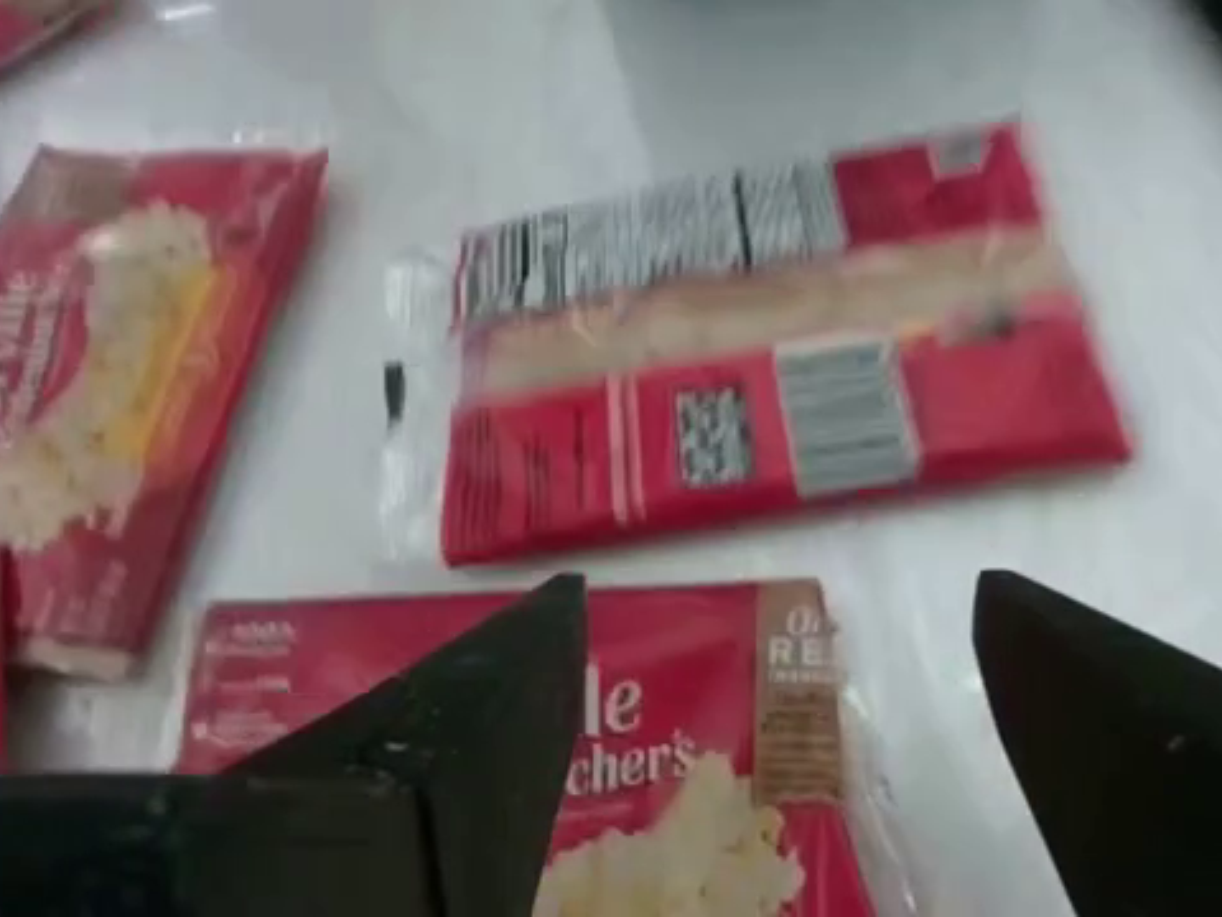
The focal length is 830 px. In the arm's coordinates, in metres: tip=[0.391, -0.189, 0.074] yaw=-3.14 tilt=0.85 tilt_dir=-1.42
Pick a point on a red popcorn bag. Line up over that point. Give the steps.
Red popcorn bag: at (52, 447)
Where the gripper would land: (801, 686)
Gap right in the image ≈ -0.199 m
Gap up in the image ≈ 0.070 m
Image right, in the arm's axes = (cos(yaw), sin(yaw)) = (cos(-3.14), sin(-3.14)) = (-1.000, -0.002)
Image up, in the arm's axes = (-sin(yaw), cos(yaw)) = (0.002, -1.000)
Move = gap right × image right + gap up × image up = -0.199 × (-1.000, -0.002) + 0.070 × (0.002, -1.000) = (0.199, -0.070) m
Target = tip + move = (0.391, -0.189) + (0.199, -0.070) = (0.590, -0.259) m
Distance to move = √(0.199² + (-0.070)²) = 0.211 m
Lined up already (within 0.02 m)? 0.211 ≥ 0.02, so no
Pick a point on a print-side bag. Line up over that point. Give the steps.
Print-side bag: at (759, 342)
Where the gripper would land: (801, 686)
Gap right in the image ≈ -0.006 m
Gap up in the image ≈ 0.080 m
Image right, in the arm's axes = (cos(yaw), sin(yaw)) = (cos(-3.14), sin(-3.14)) = (-1.000, -0.002)
Image up, in the arm's axes = (-sin(yaw), cos(yaw)) = (0.002, -1.000)
Move = gap right × image right + gap up × image up = -0.006 × (-1.000, -0.002) + 0.080 × (0.002, -1.000) = (0.006, -0.080) m
Target = tip + move = (0.391, -0.189) + (0.006, -0.080) = (0.397, -0.269) m
Distance to move = √(0.006² + (-0.080)²) = 0.080 m
Lined up already (within 0.02 m)? 0.080 ≥ 0.02, so no
